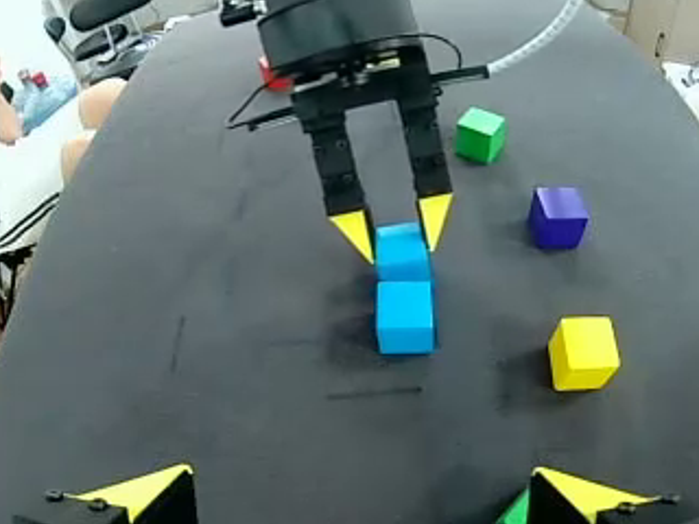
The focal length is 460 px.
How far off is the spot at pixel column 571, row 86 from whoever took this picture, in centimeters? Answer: I'd say 42.3 centimeters.
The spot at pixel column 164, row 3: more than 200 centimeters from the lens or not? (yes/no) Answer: Yes.
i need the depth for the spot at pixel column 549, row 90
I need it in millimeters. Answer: Around 418 millimeters.
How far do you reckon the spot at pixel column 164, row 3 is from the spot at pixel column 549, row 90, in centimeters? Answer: Looks like 279.6 centimeters.
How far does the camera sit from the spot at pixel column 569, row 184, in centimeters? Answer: I'd say 33.2 centimeters.
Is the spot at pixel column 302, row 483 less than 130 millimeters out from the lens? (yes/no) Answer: No.
